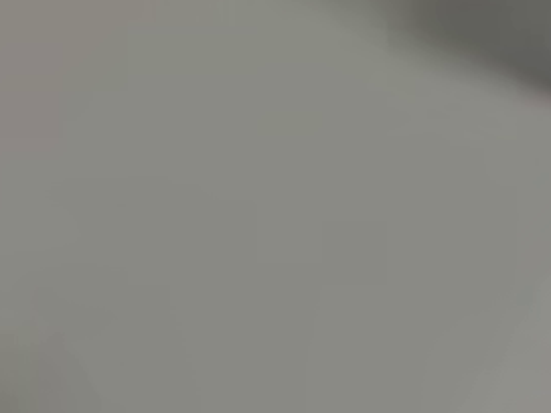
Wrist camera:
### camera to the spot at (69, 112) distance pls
Roughly 0.42 meters.

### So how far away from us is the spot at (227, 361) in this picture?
Its depth is about 0.36 meters.

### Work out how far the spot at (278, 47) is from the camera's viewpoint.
The camera is 0.43 meters from the spot at (278, 47).

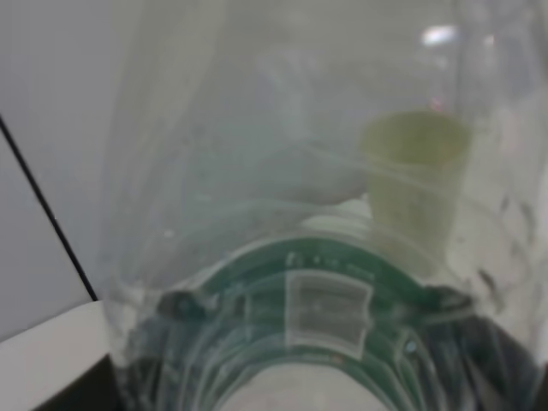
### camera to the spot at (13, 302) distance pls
Roughly 0.47 meters.

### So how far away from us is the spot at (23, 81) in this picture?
Its depth is about 0.47 meters.

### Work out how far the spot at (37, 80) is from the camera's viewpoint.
The camera is 0.46 meters from the spot at (37, 80).

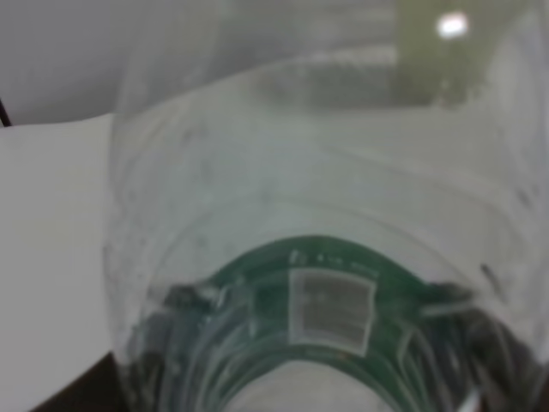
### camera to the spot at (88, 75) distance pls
Roughly 0.46 meters.

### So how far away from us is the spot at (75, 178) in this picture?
Its depth is about 0.39 meters.

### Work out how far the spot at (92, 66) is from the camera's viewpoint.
The camera is 0.46 meters from the spot at (92, 66).

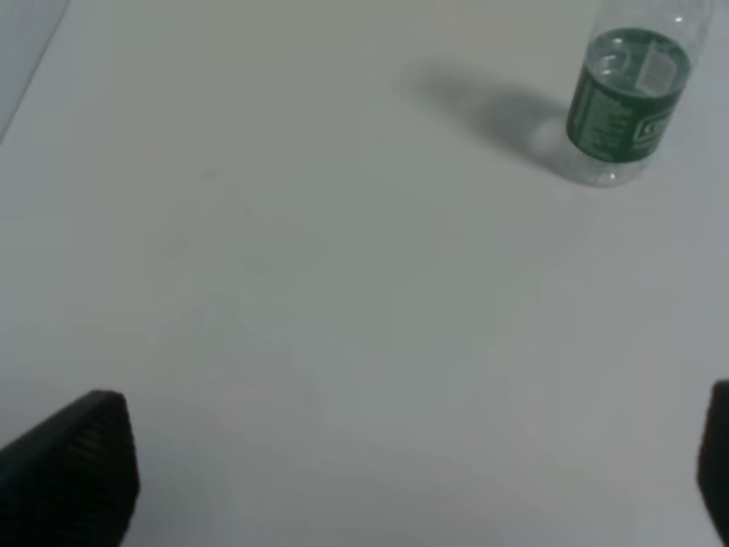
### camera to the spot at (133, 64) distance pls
Roughly 0.54 meters.

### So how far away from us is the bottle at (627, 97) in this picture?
Its depth is about 0.39 meters.

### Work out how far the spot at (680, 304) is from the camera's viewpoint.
The camera is 0.40 meters from the spot at (680, 304).

